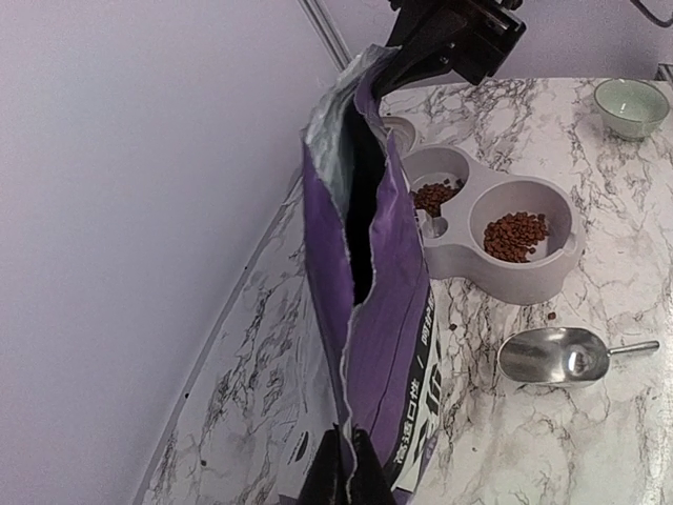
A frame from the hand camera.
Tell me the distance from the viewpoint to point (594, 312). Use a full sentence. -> The z-distance from the camera to point (594, 312) is 31.6cm.
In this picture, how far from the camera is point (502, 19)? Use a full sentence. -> From the lens, point (502, 19) is about 17.9cm away.
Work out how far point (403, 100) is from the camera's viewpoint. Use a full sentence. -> The z-distance from the camera to point (403, 100) is 70.8cm.
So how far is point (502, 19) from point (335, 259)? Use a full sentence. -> The estimated distance from point (335, 259) to point (502, 19) is 20.4cm.
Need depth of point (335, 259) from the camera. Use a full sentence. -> The camera is separated from point (335, 259) by 10.1cm.
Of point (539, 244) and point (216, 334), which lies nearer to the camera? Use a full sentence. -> Of point (539, 244) and point (216, 334), nearest the camera position is point (539, 244).
